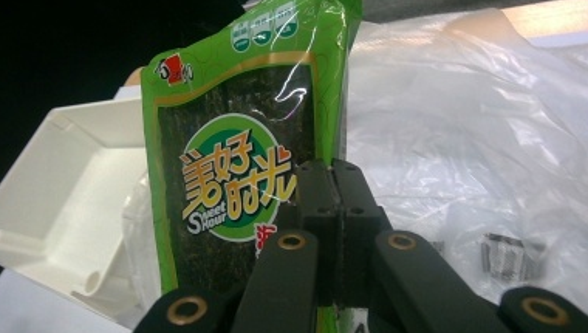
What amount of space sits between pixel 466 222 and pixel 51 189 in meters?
0.510

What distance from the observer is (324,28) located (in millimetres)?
120

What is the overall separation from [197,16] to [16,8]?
599 millimetres

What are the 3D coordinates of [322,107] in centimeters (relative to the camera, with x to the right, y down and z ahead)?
(1.1, -2.2, 12.4)

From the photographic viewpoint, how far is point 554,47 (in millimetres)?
265

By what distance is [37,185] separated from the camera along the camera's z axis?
1.480 ft

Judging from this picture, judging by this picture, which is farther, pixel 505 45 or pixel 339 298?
pixel 505 45

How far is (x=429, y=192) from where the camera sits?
24.3 cm

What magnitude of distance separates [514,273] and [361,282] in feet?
0.536

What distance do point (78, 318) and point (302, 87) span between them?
380mm

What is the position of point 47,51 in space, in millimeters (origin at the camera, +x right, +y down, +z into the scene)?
(-807, -375, 1104)

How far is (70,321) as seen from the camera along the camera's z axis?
1.185 ft

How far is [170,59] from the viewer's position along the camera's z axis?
0.165 meters

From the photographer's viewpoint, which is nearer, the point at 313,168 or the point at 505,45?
the point at 313,168

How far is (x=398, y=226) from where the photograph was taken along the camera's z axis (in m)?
0.240

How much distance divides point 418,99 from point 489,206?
0.084 m

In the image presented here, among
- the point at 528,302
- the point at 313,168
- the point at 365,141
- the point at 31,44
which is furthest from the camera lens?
the point at 31,44

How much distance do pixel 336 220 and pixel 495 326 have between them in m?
0.038

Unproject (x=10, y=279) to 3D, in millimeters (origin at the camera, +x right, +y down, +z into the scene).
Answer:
(-381, 152, 453)

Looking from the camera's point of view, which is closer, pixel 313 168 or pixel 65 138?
pixel 313 168

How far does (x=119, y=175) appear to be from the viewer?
45.0 centimetres

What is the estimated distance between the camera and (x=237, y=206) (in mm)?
143

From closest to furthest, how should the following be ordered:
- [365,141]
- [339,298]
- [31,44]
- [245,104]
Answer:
[339,298] → [245,104] → [365,141] → [31,44]
